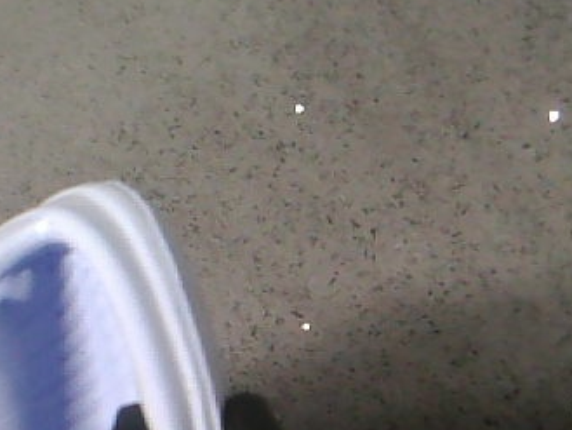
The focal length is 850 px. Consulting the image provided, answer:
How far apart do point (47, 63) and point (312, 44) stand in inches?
8.98

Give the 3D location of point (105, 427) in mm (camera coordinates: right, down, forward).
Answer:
(-32, 37, 147)

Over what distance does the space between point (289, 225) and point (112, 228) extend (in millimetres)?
305

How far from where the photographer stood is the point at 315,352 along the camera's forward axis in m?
0.381

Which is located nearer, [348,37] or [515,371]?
[515,371]

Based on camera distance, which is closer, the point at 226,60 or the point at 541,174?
the point at 541,174

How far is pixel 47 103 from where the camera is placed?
1.897 feet

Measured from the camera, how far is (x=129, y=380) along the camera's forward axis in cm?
14.0

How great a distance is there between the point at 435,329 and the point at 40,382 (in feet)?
0.757

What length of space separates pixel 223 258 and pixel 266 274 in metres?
0.030

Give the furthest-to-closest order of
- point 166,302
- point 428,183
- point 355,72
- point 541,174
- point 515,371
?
1. point 355,72
2. point 428,183
3. point 541,174
4. point 515,371
5. point 166,302

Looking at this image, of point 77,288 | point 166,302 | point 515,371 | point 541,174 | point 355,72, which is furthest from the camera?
point 355,72

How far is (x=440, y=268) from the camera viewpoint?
0.368 meters

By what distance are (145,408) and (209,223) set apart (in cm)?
34.7

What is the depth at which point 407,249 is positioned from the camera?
1.248 feet

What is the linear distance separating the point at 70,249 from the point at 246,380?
266 millimetres

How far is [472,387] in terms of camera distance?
339 mm

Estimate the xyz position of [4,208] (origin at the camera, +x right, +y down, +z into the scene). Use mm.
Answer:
(-188, -5, 553)

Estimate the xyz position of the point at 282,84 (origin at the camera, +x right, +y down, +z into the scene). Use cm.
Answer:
(-0.2, -7.1, 46.6)

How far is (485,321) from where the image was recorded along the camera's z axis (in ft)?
1.143

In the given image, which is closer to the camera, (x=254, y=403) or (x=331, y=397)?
(x=254, y=403)

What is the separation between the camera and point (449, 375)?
0.346 meters

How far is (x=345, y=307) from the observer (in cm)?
38.4
